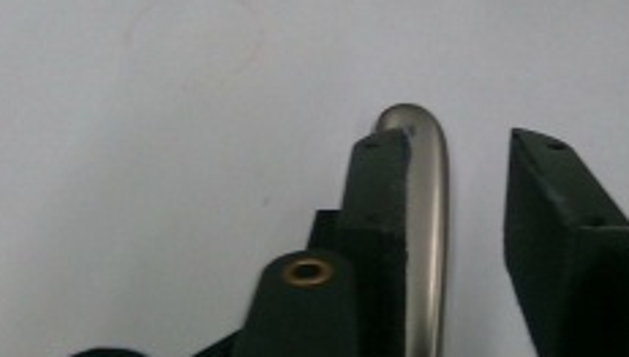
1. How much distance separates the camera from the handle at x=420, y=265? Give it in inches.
5.2 in
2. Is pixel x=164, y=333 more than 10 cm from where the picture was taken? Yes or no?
yes
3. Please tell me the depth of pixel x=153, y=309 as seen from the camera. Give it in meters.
0.144 m
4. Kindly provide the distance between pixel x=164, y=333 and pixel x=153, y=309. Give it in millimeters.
7 mm
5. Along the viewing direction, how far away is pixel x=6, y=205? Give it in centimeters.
16.0 cm
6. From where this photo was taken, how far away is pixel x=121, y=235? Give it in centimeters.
15.4 cm
